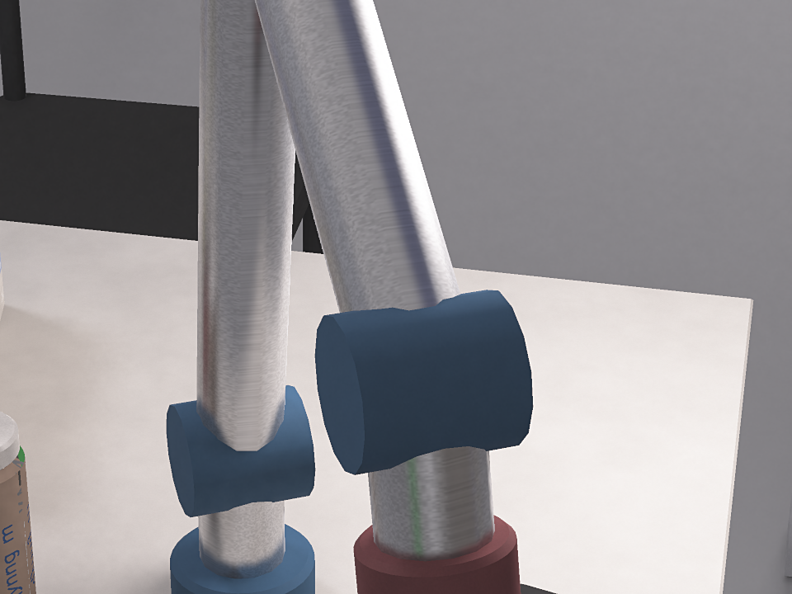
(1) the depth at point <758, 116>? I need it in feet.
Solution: About 12.5 feet from the camera.
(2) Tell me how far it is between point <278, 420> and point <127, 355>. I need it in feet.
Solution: 1.2 feet
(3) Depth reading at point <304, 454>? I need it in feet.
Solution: Close to 4.1 feet.
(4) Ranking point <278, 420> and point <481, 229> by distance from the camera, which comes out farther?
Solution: That's point <481, 229>.
